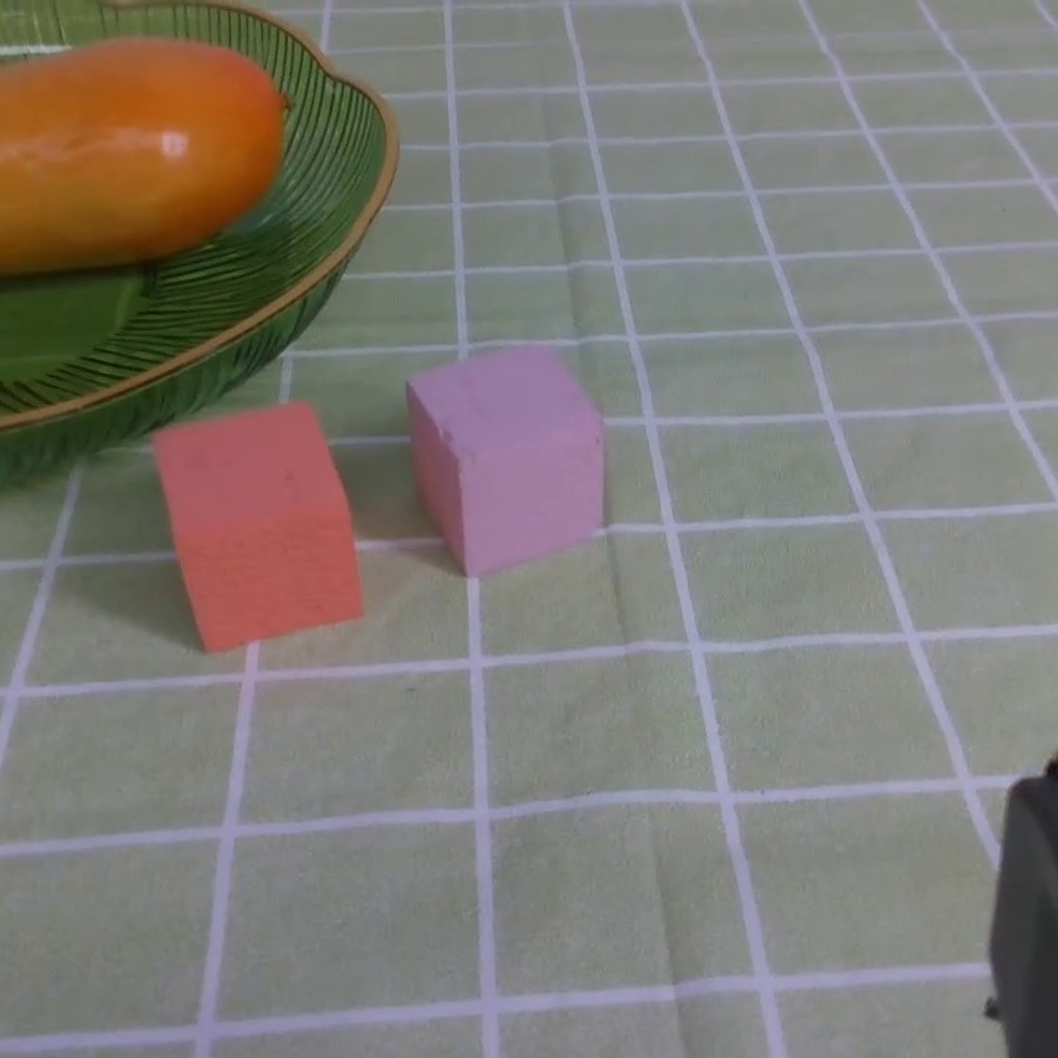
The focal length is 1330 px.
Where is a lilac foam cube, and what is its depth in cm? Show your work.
Location: (503, 413)
Edge pixels: (477, 356), (544, 555)
Span in pixels = sqrt((544 - 477)**2 + (555 - 356)**2) = 210 px
Actual span ~ 4.8 cm
Distance = focal length * actual span / span in pixels = 1330 * 4.8 / 210 = 30.4 cm
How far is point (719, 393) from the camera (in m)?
0.36
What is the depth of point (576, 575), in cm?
30.8
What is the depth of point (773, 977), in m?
0.24
